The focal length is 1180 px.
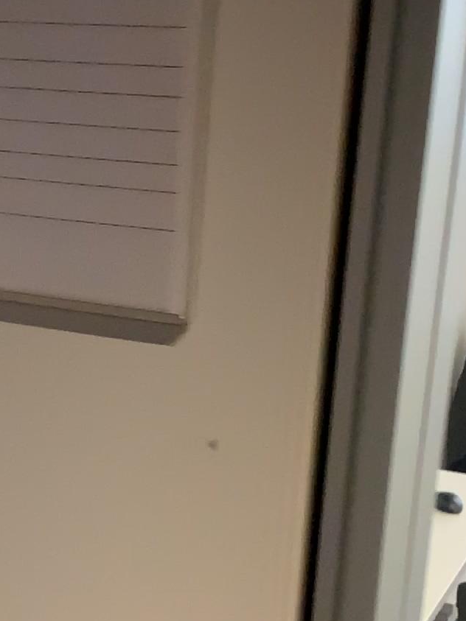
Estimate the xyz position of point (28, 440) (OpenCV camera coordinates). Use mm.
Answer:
(-84, 54, 486)

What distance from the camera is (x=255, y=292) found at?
45cm

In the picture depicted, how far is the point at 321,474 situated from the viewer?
0.45 metres

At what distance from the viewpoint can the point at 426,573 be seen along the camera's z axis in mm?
1035

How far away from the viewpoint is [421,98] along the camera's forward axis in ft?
1.35

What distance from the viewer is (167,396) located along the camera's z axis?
459mm

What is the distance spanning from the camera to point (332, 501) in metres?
0.45

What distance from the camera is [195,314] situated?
45 centimetres

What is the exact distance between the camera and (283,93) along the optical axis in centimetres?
44

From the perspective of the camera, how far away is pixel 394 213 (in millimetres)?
420

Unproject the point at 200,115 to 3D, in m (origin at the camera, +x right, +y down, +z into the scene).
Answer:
(-0.01, -0.07, 0.44)
